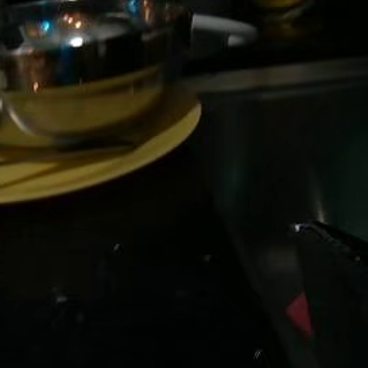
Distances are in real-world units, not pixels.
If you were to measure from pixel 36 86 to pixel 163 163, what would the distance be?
0.083 metres

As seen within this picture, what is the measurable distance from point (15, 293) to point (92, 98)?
115 mm

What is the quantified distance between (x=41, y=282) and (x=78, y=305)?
23mm

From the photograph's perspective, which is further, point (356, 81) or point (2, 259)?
point (356, 81)

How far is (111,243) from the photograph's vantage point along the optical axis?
0.813 feet

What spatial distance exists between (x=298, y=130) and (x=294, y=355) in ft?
1.198

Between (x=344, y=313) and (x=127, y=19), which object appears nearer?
(x=344, y=313)

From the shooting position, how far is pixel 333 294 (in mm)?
97

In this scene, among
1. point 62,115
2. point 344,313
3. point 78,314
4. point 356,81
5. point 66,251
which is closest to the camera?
point 344,313

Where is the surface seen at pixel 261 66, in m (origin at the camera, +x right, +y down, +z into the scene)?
(0.070, -0.109, 0.526)

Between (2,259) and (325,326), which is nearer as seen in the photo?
(325,326)

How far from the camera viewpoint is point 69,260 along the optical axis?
0.236 m

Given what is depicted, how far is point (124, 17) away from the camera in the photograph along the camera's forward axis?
370mm

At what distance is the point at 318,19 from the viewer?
0.570 metres

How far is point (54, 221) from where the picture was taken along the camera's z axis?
0.863 ft

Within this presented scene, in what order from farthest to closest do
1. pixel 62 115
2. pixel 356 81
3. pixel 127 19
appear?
pixel 356 81 → pixel 127 19 → pixel 62 115

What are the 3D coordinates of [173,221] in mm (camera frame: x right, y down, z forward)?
(-6, 18, 264)

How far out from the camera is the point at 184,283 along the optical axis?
22.2 cm

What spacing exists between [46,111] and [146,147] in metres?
0.060

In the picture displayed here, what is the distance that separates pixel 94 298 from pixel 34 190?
81mm

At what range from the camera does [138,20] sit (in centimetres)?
36.1

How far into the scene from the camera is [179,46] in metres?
0.317

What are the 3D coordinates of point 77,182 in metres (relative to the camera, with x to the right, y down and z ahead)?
(-0.054, -0.001, 0.277)
